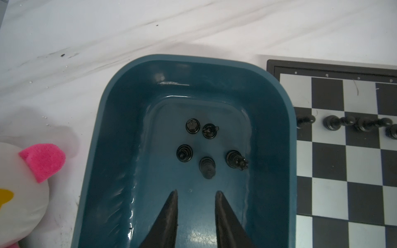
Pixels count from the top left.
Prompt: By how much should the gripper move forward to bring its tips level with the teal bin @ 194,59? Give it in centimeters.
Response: Roughly 7.0 cm

